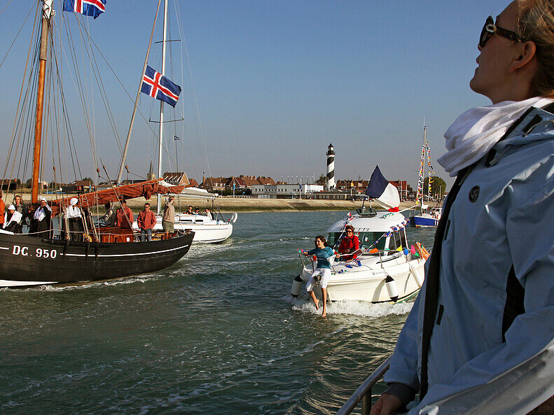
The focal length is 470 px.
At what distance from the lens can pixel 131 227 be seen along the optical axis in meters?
21.0

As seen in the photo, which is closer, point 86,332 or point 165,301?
point 86,332

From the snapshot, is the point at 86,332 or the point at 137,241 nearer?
the point at 86,332

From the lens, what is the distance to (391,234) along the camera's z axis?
1497 cm

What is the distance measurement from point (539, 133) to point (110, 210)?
83.9 ft

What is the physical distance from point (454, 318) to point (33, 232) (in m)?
17.2

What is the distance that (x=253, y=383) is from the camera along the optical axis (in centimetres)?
846

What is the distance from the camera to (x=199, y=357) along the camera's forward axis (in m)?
9.74

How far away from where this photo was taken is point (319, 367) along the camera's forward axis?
9.28 meters

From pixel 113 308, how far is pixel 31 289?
13.5 feet

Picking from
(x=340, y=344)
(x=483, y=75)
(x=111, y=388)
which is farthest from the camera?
(x=340, y=344)

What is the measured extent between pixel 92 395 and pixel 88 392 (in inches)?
5.3

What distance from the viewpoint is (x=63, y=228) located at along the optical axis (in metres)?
18.7

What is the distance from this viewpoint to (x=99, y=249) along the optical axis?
56.4 ft

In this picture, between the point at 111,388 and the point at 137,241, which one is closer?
the point at 111,388

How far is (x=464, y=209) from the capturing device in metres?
1.48

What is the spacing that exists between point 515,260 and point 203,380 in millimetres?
8013

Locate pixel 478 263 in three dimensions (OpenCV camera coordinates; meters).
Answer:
(0.59, 0.17, 1.42)

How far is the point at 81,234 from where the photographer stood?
59.2ft

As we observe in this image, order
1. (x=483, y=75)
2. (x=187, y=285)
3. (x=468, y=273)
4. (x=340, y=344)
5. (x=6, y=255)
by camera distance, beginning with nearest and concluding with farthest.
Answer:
(x=468, y=273), (x=483, y=75), (x=340, y=344), (x=6, y=255), (x=187, y=285)

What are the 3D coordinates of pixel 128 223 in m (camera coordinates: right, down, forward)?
(-6.84, 0.75, 21.20)

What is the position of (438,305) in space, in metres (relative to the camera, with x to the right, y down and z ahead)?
(0.54, 0.33, 1.62)

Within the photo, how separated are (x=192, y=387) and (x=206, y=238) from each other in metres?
25.1
